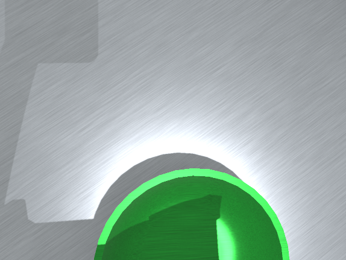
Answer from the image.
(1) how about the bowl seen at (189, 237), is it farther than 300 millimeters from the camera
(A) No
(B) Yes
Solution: A
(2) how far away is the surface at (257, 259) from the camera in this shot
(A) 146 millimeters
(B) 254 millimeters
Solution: A
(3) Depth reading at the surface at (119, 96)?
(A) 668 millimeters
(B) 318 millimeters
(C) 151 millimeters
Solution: C
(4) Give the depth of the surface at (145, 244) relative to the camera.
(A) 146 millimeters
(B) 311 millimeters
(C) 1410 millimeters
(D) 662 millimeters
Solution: A
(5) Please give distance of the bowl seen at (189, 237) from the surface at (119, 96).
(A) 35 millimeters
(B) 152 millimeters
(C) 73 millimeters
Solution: C
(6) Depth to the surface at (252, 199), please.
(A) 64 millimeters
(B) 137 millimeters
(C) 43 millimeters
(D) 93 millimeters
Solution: B
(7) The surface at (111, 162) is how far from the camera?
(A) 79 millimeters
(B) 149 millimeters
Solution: B
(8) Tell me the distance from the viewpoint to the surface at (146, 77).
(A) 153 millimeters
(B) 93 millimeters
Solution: A
